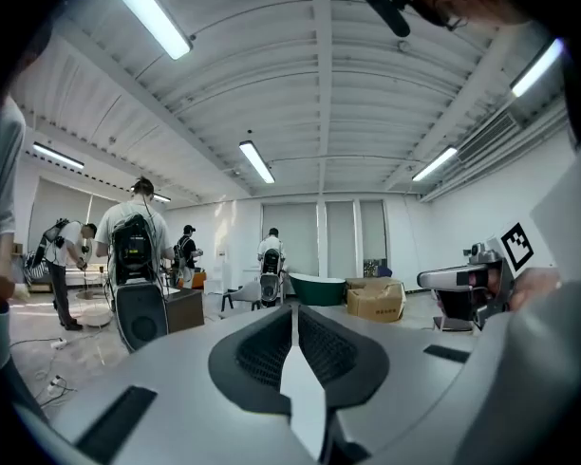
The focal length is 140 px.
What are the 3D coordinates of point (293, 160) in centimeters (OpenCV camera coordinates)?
(5.3, -122.1, 230.2)

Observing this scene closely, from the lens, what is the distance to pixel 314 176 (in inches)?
119.62

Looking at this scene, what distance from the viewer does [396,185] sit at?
3111 mm

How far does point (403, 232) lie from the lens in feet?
10.256

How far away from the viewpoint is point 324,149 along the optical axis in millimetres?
2002

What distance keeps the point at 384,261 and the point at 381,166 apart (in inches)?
90.18

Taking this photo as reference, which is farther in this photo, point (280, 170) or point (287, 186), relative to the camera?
point (287, 186)

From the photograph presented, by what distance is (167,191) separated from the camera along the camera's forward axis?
9.807 feet

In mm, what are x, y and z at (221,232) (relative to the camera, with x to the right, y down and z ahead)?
(-1919, -18, 3802)

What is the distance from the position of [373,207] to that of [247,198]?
11.288ft

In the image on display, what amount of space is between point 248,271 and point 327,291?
1.758 metres

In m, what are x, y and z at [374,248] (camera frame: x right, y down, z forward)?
(2.145, 0.395, 3.347)

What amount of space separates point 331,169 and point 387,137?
1.244m

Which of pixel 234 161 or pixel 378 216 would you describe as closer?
pixel 234 161

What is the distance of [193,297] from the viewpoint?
1137mm

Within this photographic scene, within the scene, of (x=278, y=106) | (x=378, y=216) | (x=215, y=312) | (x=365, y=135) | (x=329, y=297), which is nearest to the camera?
(x=278, y=106)

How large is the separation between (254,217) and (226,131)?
2279 mm

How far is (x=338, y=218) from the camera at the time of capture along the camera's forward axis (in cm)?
361.7

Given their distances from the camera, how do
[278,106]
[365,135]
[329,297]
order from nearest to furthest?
[278,106] < [365,135] < [329,297]

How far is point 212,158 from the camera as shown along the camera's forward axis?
2129 millimetres

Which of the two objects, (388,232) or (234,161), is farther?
(388,232)

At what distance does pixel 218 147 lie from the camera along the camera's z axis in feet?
6.718

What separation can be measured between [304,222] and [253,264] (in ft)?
5.543
